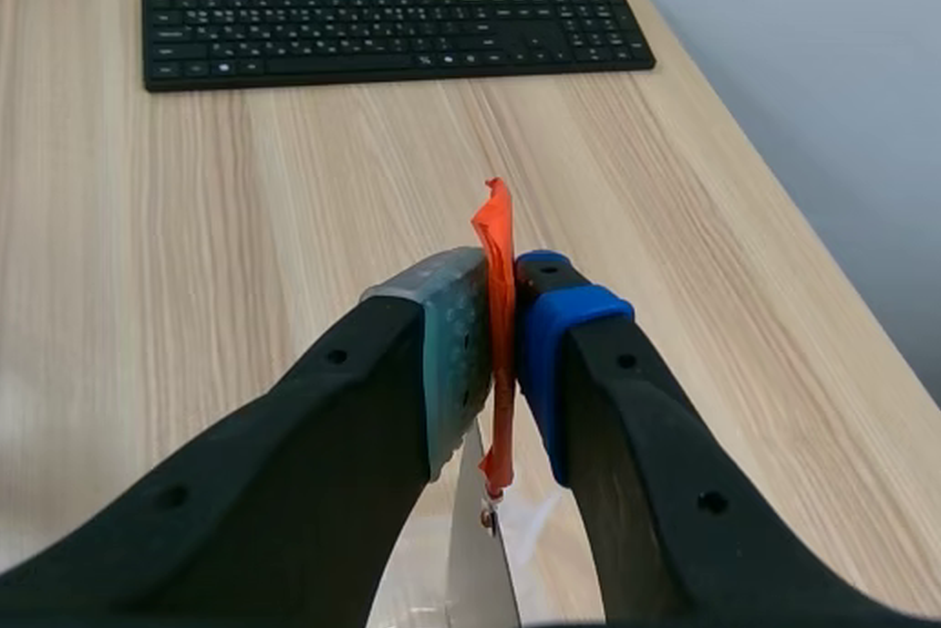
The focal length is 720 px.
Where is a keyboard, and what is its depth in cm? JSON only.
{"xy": [216, 35], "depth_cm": 54.1}
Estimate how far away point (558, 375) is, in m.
0.10
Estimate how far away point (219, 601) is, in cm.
6.1
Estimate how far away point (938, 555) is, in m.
0.42
